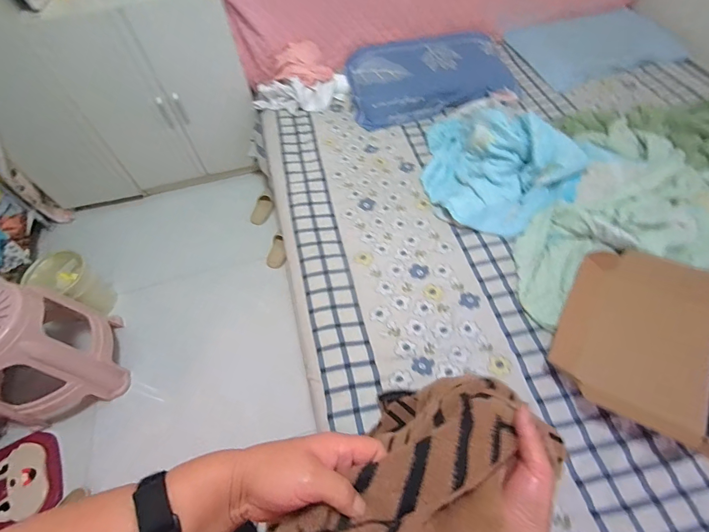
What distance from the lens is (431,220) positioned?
1.154 m

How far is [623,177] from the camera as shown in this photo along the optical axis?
3.339 feet

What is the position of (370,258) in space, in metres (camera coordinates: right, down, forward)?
(0.051, -0.024, 1.088)

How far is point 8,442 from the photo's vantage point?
3.989ft

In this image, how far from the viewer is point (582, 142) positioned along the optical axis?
120.8 centimetres

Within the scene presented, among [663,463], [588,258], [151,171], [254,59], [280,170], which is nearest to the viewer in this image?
[663,463]

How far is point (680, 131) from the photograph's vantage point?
1.169 meters

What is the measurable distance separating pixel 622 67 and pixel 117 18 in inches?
82.97

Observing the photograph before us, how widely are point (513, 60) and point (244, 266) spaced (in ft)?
5.412

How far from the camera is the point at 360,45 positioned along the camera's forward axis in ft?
5.118

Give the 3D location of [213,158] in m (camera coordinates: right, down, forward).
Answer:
(-0.721, -0.549, 1.774)

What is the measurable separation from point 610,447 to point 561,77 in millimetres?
1498

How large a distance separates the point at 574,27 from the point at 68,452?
2.779 meters

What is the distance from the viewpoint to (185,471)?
0.285m

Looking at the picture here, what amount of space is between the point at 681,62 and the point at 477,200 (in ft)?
4.374

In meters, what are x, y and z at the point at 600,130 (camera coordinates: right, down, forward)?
(0.872, -0.483, 1.235)

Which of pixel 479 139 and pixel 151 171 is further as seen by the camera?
pixel 151 171

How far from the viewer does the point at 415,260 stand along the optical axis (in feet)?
3.519

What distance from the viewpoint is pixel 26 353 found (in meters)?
1.031

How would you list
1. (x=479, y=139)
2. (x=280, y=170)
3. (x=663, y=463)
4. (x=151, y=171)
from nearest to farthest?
(x=663, y=463) → (x=479, y=139) → (x=280, y=170) → (x=151, y=171)

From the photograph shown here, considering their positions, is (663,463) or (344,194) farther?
(344,194)

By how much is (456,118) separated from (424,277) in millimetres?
712

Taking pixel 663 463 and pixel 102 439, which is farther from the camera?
pixel 102 439
